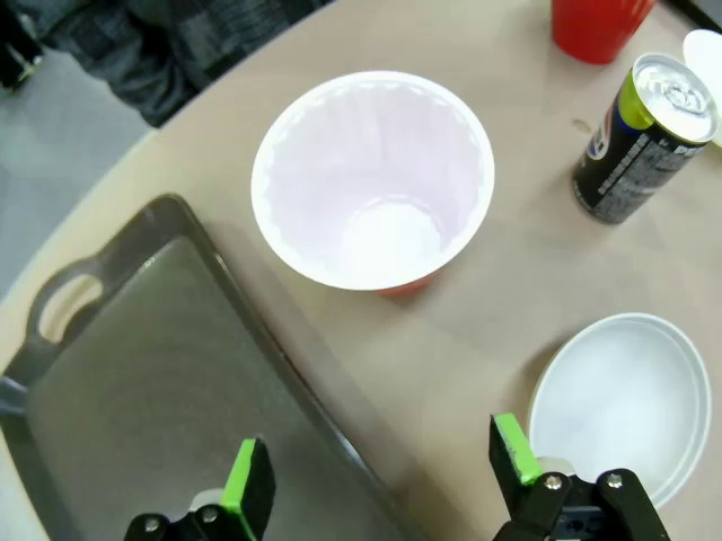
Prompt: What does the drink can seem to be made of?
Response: Metal, probably aluminium

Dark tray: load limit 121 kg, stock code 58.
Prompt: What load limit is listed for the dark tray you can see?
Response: 121 kg

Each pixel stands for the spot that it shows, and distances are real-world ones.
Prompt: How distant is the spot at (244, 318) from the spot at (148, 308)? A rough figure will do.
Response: 3 inches

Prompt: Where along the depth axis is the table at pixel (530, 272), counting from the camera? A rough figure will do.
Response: 10 inches

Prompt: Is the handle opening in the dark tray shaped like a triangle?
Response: No, it's a rounded oval

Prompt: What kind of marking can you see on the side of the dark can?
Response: Pale printed lettering

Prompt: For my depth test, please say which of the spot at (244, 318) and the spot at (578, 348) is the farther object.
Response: the spot at (244, 318)

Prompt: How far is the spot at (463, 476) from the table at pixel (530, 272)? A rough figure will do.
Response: 5 inches

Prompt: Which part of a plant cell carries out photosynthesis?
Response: The chloroplast

